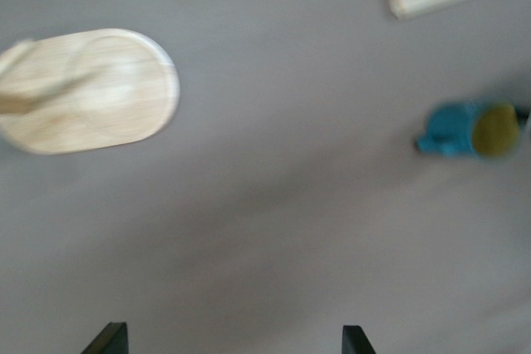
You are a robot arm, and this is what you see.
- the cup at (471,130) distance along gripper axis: 31.1 cm
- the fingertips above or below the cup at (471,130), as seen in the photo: Below
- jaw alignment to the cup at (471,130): Right: 28.2 cm / up: 11.6 cm
